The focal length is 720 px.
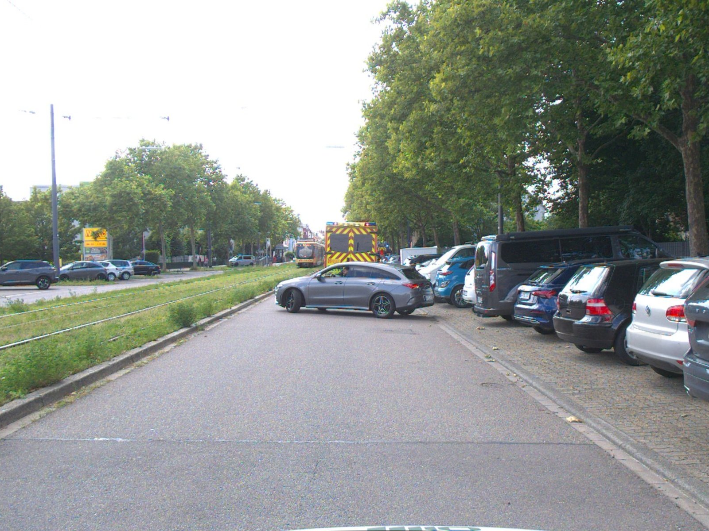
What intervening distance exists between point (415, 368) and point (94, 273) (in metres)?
45.0

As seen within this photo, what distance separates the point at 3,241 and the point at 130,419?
53.5m

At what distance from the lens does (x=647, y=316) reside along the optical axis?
833 centimetres

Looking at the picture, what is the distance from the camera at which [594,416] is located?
277 inches

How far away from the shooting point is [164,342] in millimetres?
12183

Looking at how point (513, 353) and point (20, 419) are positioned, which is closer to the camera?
point (20, 419)

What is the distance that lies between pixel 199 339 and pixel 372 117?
10626 mm

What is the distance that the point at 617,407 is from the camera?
7376 millimetres

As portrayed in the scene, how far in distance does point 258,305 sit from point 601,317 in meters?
14.3

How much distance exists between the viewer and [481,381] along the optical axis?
9.24 meters

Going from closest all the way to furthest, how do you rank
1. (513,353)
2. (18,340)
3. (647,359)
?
(647,359) < (513,353) < (18,340)

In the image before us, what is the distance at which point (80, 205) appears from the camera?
55330 millimetres

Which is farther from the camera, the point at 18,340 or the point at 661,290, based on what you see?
the point at 18,340

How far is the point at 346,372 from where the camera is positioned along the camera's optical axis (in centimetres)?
978

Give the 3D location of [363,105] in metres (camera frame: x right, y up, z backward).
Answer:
(0.27, 4.71, -22.11)

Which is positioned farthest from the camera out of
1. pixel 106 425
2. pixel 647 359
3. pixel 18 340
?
pixel 18 340

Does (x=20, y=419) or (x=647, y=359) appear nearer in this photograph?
(x=20, y=419)

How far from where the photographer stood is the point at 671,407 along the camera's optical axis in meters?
7.22

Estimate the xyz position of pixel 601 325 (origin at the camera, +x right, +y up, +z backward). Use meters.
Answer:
(3.46, -0.81, -9.89)

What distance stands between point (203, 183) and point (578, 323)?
71.7m

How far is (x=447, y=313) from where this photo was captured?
20.1 metres

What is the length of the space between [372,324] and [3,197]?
47.4 meters

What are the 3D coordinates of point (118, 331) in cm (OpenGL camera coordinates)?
(-466, -125, -1443)
